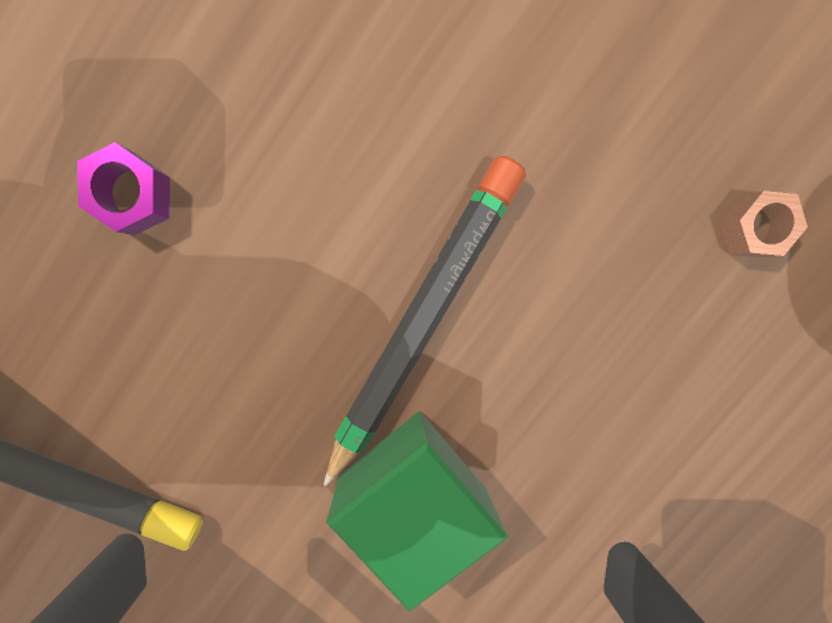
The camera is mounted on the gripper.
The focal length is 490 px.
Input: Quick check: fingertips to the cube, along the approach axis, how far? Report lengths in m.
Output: around 0.017 meters
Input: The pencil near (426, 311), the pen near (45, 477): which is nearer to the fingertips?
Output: the pencil
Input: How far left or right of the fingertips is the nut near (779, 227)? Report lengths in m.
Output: 0.111 meters right
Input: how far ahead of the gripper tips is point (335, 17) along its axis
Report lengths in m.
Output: around 0.053 meters
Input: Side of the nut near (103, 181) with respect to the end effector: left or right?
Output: left
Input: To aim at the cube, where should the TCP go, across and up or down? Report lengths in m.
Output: 0.009 meters right, 0.003 meters up
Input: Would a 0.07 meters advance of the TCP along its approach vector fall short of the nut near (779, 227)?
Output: no
